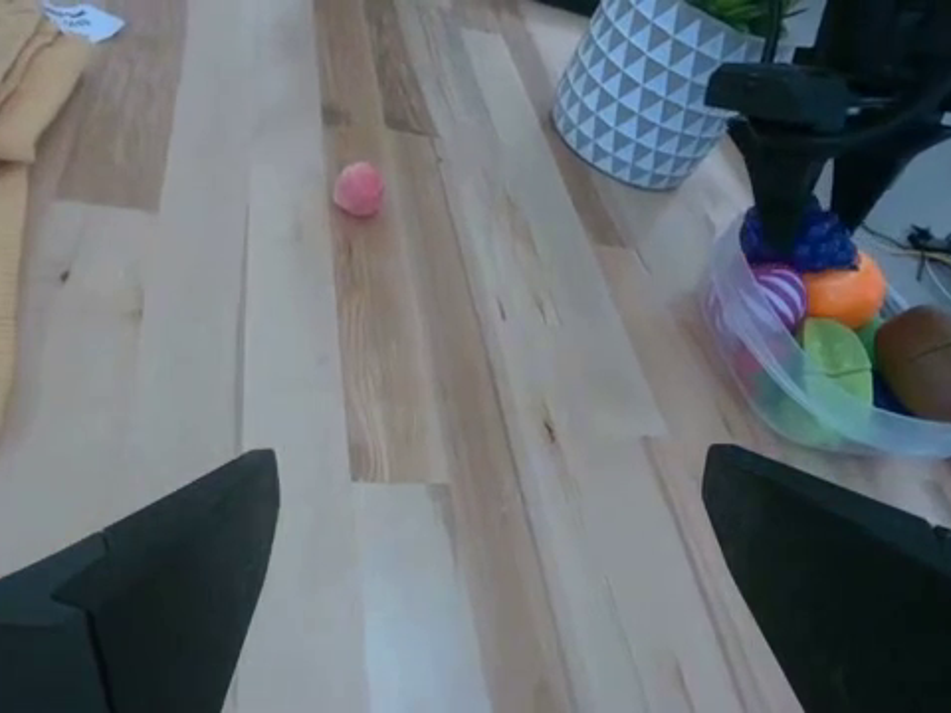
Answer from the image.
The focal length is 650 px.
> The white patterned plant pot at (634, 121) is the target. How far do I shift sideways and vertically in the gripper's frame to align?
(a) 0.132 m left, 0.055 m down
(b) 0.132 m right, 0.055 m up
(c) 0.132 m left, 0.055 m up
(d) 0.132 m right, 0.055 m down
b
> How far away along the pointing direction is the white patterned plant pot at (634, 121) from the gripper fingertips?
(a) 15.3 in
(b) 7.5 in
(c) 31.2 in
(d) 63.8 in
a
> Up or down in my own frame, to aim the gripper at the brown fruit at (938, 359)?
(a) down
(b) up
a
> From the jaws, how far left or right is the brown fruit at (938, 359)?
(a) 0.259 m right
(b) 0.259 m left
a
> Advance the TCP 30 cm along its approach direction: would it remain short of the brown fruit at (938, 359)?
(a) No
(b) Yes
a
